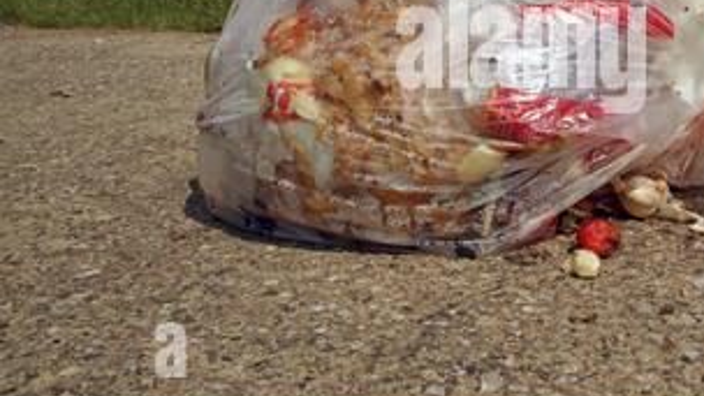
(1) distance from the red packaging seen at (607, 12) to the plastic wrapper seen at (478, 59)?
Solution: Best guess: 12.5 centimetres.
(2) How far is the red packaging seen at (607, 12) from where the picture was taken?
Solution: Approximately 107.2 centimetres.
